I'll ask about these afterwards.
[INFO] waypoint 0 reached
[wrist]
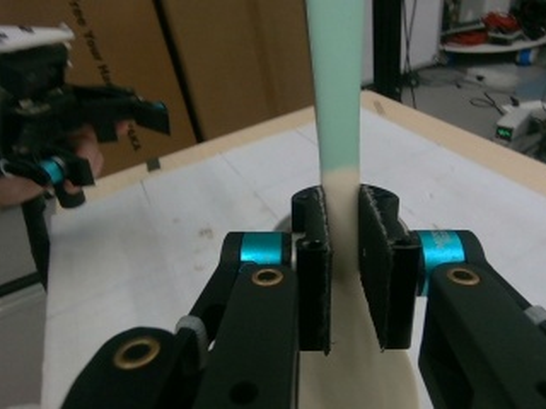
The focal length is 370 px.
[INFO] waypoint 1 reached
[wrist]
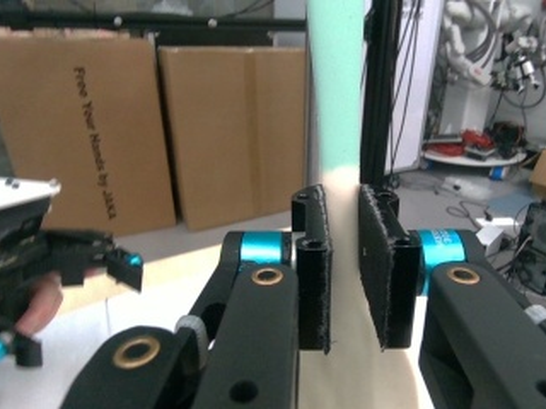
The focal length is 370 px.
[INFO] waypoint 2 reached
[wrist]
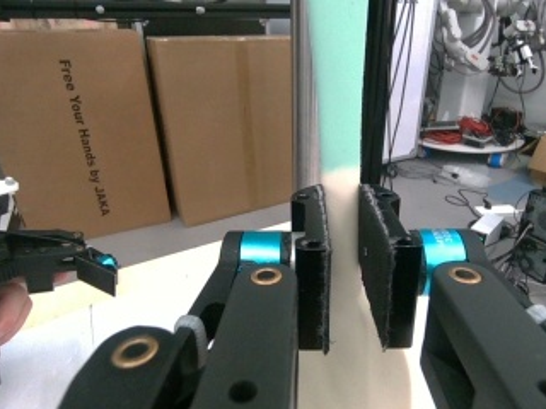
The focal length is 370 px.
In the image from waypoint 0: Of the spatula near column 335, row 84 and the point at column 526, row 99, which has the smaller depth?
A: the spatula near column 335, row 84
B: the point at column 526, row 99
A
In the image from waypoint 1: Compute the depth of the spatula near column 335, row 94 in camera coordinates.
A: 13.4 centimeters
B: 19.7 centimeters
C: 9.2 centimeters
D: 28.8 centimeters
C
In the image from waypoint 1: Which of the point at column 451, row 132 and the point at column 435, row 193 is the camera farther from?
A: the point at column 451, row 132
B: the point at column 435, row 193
A
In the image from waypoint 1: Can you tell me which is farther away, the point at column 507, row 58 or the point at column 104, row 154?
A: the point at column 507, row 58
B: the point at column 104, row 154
A
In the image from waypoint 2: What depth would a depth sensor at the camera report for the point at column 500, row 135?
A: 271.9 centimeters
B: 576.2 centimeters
A
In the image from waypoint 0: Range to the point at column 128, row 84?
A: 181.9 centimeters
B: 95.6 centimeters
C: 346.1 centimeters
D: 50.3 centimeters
A
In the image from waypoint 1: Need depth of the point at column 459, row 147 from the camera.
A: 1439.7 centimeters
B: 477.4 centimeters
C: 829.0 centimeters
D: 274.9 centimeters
D
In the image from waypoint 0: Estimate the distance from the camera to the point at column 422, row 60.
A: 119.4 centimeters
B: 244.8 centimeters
B
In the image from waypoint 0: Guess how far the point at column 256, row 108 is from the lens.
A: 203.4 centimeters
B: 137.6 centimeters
A
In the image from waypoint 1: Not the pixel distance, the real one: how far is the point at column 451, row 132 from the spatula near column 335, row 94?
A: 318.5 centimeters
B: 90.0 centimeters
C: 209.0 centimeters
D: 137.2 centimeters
A
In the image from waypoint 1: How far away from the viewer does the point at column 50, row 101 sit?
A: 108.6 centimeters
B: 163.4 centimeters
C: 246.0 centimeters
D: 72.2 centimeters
B
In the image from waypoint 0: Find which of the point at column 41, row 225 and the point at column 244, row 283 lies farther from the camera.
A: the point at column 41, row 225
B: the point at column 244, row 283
A
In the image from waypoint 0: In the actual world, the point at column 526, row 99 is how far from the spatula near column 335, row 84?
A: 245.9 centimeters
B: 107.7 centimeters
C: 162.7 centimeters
A
